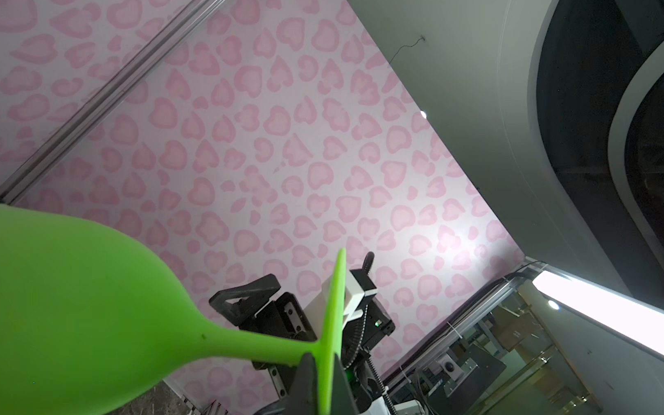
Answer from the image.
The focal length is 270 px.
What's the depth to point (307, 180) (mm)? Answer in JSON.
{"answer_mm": 730}

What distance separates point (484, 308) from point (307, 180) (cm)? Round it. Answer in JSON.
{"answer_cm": 59}

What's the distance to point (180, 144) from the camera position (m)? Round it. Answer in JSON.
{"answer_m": 0.68}

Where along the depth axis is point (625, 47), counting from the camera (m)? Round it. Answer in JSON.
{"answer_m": 1.71}

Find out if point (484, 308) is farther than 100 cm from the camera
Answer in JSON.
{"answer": false}

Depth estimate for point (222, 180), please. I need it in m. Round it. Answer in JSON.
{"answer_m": 0.71}

